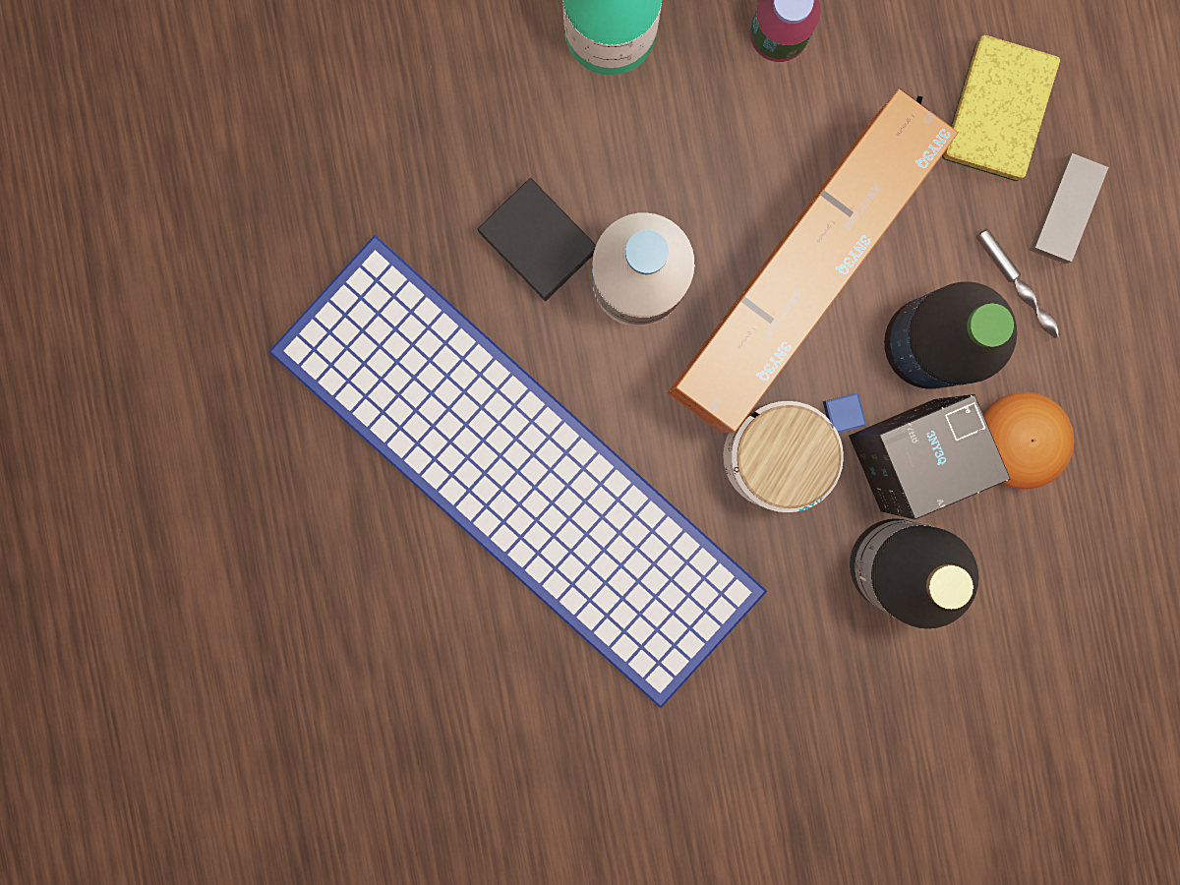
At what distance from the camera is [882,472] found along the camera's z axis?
1822mm

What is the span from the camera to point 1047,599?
195.2 centimetres

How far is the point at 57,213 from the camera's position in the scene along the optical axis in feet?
6.404

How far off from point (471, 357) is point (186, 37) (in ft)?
1.161

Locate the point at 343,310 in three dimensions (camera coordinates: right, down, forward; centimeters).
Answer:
(-20.1, -10.8, 193.5)

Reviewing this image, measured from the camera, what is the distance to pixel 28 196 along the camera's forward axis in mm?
1952

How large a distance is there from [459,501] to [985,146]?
0.516 metres

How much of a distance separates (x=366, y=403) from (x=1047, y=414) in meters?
0.549

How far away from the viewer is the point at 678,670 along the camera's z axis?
76.18 inches

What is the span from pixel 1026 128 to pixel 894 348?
0.213 metres

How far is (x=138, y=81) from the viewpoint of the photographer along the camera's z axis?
6.403 feet

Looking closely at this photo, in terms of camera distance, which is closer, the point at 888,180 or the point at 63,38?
the point at 888,180

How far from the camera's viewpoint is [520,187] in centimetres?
190.8

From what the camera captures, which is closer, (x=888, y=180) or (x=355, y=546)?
(x=888, y=180)

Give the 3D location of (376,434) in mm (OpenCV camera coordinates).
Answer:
(-174, -7, 1935)

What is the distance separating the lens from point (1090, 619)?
195.2cm
